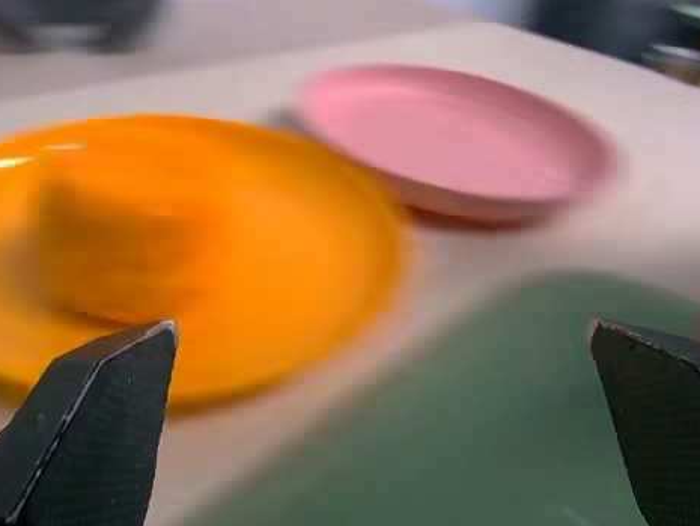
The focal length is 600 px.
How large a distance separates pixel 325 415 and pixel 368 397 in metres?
0.017

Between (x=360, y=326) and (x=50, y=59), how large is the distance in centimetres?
37.1

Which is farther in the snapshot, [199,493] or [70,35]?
[70,35]

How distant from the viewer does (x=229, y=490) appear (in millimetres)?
165

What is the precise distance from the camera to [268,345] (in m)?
0.212

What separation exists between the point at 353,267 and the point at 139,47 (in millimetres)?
339

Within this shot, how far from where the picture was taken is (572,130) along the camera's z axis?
16.03 inches

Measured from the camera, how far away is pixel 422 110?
1.410 ft

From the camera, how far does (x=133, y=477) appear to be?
0.077 metres

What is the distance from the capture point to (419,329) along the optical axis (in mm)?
237

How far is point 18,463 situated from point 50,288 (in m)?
0.172

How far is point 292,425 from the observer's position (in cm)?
18.8

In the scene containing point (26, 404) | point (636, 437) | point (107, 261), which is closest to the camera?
point (26, 404)

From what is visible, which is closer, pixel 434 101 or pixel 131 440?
pixel 131 440

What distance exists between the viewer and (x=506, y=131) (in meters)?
0.425

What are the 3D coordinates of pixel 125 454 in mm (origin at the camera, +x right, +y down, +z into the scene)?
(-29, 25, 75)

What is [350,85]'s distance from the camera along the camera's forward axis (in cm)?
41.6

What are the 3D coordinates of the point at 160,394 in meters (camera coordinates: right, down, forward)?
(-0.029, 0.020, 0.090)

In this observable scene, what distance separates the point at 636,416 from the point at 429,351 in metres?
0.139

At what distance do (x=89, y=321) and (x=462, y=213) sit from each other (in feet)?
0.601

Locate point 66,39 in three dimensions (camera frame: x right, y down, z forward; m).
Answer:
(-0.229, -0.180, 0.475)

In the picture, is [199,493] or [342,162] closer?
[199,493]

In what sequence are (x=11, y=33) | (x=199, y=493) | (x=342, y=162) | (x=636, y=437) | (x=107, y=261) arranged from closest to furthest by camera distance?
(x=636, y=437)
(x=199, y=493)
(x=107, y=261)
(x=342, y=162)
(x=11, y=33)
